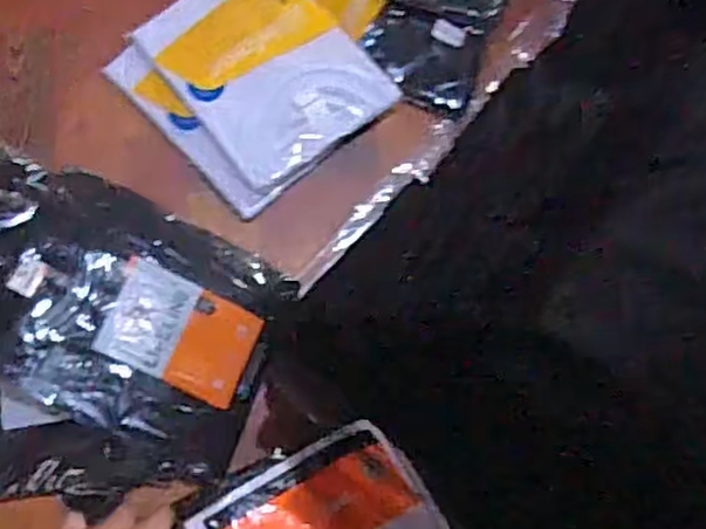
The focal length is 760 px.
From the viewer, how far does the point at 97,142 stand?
0.770 m

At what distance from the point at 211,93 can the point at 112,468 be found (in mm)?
391

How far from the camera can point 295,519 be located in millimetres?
699

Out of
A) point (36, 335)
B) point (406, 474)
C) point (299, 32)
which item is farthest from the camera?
point (299, 32)

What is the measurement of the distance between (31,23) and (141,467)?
0.500 m

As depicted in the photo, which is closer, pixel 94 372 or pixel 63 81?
pixel 94 372

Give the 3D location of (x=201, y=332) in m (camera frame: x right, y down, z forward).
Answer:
(-0.142, 0.064, 0.703)

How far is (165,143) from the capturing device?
2.570 feet

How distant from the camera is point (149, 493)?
0.667m

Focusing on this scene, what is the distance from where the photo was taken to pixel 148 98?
785 mm

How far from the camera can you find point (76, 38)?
0.803m

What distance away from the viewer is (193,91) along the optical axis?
78.9 cm

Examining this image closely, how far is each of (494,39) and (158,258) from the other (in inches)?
17.77

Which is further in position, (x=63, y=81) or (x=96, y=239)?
(x=63, y=81)

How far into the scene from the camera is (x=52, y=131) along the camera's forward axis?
0.768 meters

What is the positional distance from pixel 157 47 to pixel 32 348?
354 mm

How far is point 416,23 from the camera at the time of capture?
846 millimetres

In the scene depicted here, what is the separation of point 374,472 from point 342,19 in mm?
477

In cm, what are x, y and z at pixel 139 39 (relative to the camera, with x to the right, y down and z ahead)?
(-23.4, -24.8, 80.4)

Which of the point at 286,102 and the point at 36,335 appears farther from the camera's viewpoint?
the point at 286,102

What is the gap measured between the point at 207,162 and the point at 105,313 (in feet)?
0.651

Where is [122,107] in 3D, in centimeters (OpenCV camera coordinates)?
(-24.7, -16.9, 78.4)

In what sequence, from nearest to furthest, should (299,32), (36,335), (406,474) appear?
(36,335)
(406,474)
(299,32)
